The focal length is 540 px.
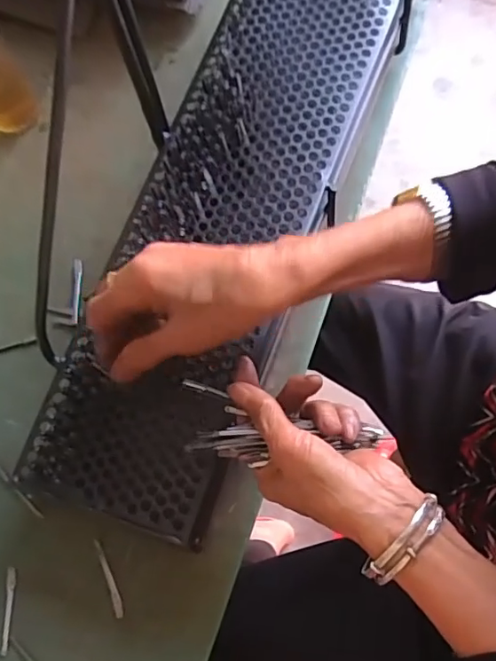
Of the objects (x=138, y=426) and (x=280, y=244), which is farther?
(x=138, y=426)

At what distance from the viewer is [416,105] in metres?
1.329

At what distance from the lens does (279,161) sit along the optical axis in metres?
0.473

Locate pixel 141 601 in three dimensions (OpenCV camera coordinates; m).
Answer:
(-0.084, 0.219, 0.406)

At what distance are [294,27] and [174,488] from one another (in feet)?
1.311

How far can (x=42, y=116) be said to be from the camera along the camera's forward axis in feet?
2.060

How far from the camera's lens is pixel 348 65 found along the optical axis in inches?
19.90

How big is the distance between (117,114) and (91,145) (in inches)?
1.73

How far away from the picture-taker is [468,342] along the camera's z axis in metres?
0.509

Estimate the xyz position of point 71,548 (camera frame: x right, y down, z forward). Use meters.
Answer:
(-0.144, 0.185, 0.438)

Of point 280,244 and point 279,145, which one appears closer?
point 280,244

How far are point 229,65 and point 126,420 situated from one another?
306mm

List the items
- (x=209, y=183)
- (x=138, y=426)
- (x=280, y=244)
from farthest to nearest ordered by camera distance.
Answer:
1. (x=209, y=183)
2. (x=138, y=426)
3. (x=280, y=244)

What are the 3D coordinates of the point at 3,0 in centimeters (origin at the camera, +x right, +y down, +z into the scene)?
(-24.1, -31.8, 68.2)

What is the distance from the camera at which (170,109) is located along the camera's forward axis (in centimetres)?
62.5

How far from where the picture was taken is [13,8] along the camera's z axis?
2.231 feet

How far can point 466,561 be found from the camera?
0.913 feet

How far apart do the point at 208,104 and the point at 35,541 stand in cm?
38.3

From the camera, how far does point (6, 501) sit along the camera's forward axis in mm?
463

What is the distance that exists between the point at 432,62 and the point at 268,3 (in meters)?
0.965

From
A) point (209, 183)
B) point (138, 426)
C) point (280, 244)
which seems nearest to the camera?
point (280, 244)

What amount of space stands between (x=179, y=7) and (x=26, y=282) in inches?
12.40
